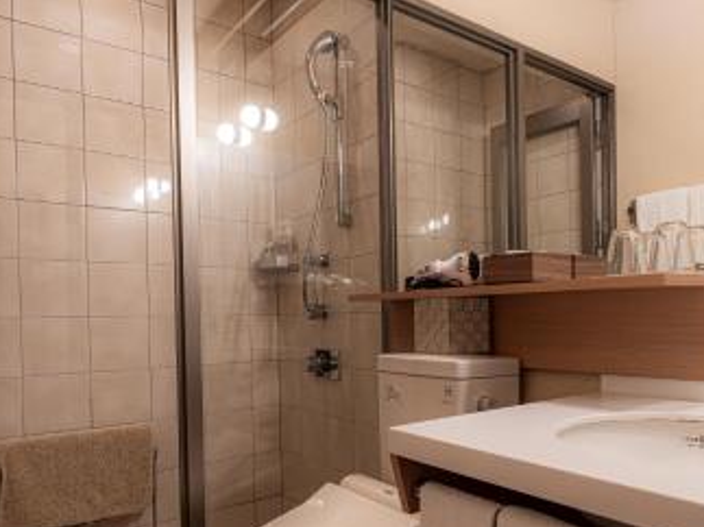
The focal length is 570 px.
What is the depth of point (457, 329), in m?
1.541
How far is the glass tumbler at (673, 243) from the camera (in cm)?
132.8
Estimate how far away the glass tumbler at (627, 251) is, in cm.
137.8
